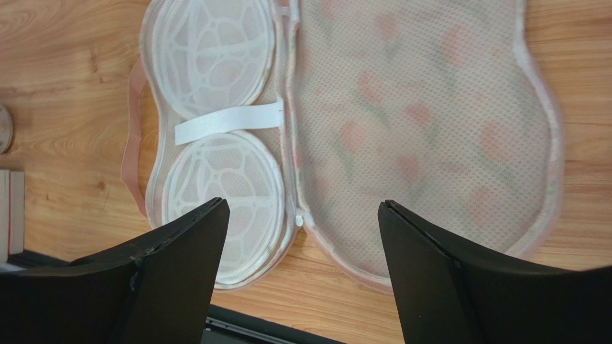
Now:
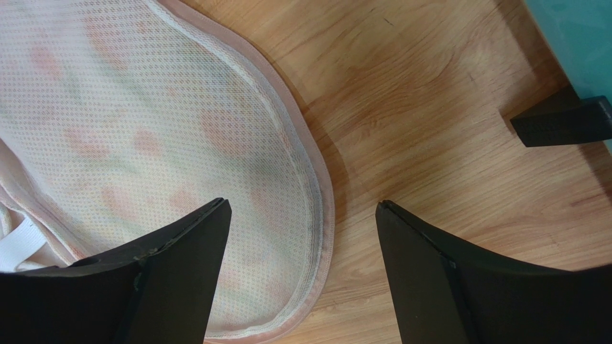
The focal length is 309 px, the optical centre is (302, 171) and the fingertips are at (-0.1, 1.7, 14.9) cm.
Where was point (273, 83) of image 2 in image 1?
[562, 134]
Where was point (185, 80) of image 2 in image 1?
[497, 96]
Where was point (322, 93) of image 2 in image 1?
[583, 159]
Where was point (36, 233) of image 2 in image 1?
[275, 117]
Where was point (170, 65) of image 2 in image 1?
[494, 82]
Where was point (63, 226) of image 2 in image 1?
[297, 126]
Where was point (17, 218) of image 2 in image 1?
[270, 100]
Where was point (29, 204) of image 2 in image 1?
[293, 97]
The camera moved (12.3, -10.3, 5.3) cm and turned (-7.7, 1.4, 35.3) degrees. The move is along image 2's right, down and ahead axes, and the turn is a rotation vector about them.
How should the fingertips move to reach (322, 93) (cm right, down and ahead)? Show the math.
Match in image 1: (583, 159)
Lens distortion: small
With the camera's turn undone = (583, 159) rotated by (7.7, -1.4, -35.3) degrees = (511, -44)
Parallax in x = 511 - 322 = 189 px
Pixels from centre = 511 - 302 = 209 px
Depth = (focal length × move right - pixels from centre × move ahead) / parallax = (309 × 12.3 - 209 × 5.3) / 189 = (3800.7 - 1107.7) / 189 = 2693 / 189 = 14.2 cm
Right of the camera = (x - centre x) × depth / focal length = (322 - 302) × 14.2 / 309 = 0.9 cm
Down from the camera = (y - centre y) × depth / focal length = (93 - 171) × 14.2 / 309 = -3.6 cm
Offset = (right, down, depth) - fingertips = (0.9, -3.6, 14.2) - (-0.1, 1.7, 14.9) = (1.0, -5.3, -0.7) cm
Is that point where the fingertips would close? no
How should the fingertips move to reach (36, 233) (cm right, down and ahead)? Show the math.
Match in image 1: (275, 117)
Lens distortion: small
With the camera's turn undone = (275, 117) rotated by (7.7, -1.4, -35.3) degrees = (227, 104)
Parallax in x = 227 - 36 = 191 px
Pixels from centre = 227 - 302 = -75 px
Depth = (focal length × move right - pixels from centre × move ahead) / parallax = (309 × 12.3 - (-75) × 5.3) / 191 = (3800.7 - (-397.5)) / 191 = 4198.2 / 191 = 22.0 cm
Right of the camera ≈ -19.2 cm
Down from the camera ≈ 4.5 cm
Offset = (right, down, depth) - fingertips = (-19.2, 4.5, 22.0) - (-0.1, 1.7, 14.9) = (-19.1, 2.8, 7.1) cm
Is that point where the fingertips would close? no
